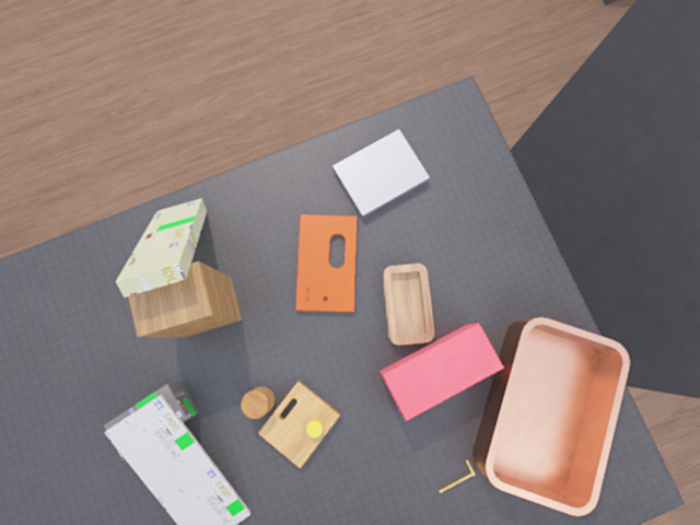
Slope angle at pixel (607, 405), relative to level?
89 deg

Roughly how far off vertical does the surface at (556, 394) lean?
90 deg

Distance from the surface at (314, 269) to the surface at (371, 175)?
0.13 m

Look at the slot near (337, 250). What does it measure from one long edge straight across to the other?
0.02 m

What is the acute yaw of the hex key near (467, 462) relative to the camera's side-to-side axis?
27 deg

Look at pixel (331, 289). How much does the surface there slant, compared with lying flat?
0 deg

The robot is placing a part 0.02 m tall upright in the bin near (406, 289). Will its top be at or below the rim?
nope

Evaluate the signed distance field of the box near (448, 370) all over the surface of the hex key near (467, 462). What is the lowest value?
0.08 m

